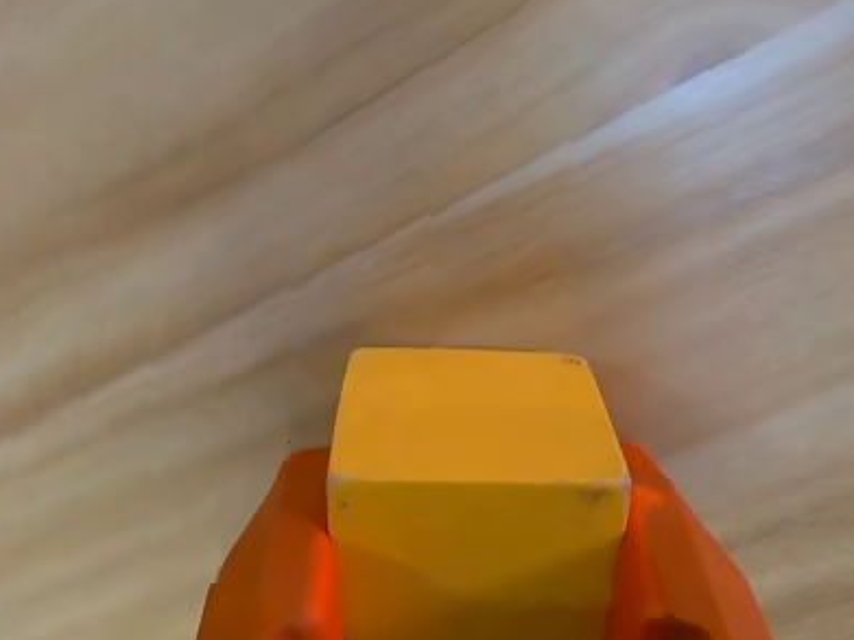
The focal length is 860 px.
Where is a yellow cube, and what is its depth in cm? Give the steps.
Pixel: (477, 468)
Edges: (328, 518), (625, 518)
Size in the image = 625 − 328 = 297 px
Actual size ≈ 4.0 cm
Depth = focal length × actual size / size in the image = 860 × 4.0 / 297 = 11.6 cm
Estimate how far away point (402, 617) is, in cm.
12.2
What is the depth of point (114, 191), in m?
0.131
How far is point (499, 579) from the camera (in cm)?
11.9
